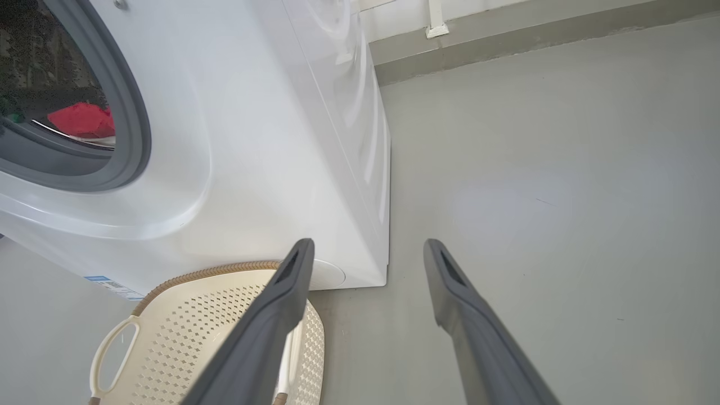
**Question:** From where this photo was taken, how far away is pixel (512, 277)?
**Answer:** 42.3cm

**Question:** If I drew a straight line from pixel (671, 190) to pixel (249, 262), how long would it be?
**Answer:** 68.5cm

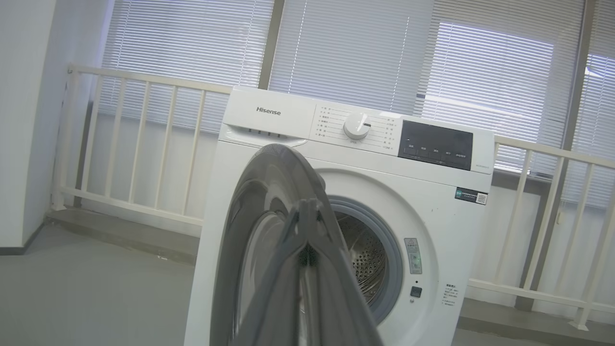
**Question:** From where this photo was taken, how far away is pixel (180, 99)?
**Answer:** 127.2cm

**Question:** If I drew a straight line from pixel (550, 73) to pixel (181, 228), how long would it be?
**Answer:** 219.8cm

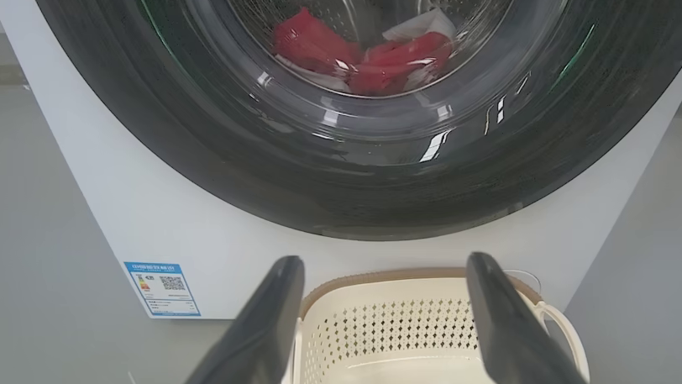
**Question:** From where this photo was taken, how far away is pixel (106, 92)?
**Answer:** 34.4cm

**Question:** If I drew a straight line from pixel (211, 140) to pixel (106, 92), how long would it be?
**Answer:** 8.6cm

